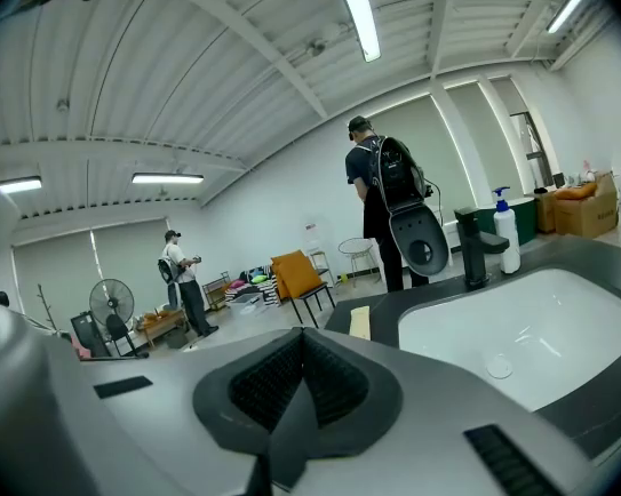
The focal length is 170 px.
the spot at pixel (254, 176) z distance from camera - 340.7 centimeters
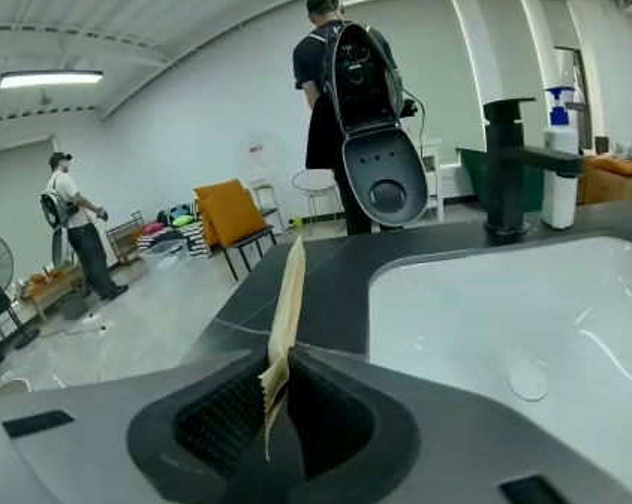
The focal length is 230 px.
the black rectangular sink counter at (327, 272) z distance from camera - 35.4 centimeters
